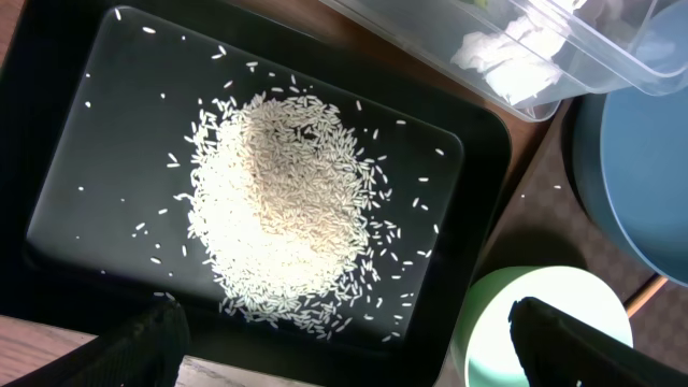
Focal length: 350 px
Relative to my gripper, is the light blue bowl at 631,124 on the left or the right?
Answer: right
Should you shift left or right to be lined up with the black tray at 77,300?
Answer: left
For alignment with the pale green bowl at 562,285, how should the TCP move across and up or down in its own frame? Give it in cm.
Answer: right by 14.9 centimetres and down by 8.9 centimetres
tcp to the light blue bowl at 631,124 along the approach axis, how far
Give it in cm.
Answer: 20.1 centimetres
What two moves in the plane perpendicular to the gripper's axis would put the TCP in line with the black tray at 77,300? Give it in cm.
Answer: left by 15.6 centimetres and down by 7.2 centimetres
